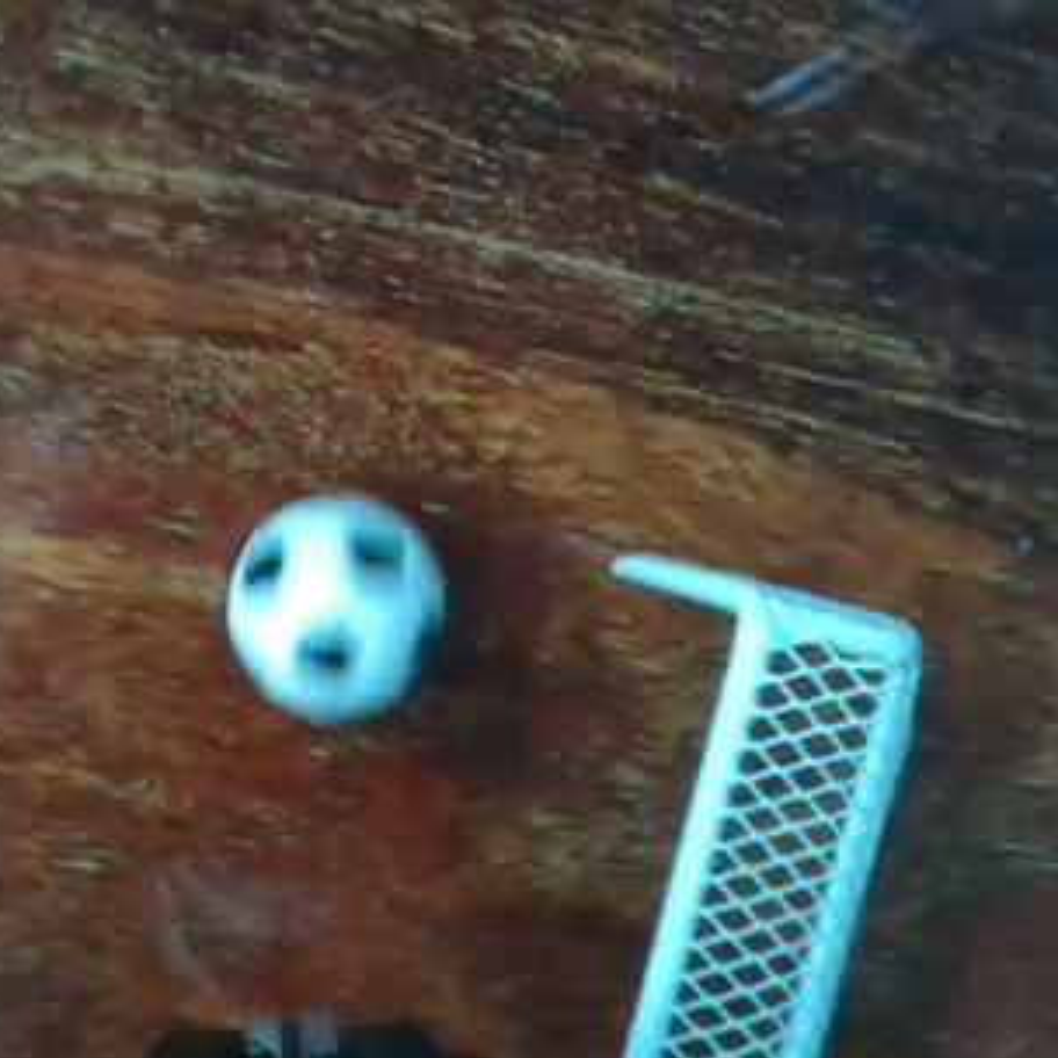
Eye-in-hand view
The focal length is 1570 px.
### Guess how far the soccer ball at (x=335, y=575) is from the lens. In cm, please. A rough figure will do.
24

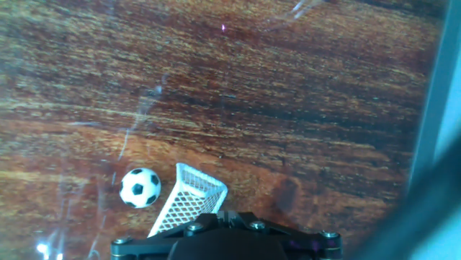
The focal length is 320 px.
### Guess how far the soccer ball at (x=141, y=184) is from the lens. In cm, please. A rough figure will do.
29

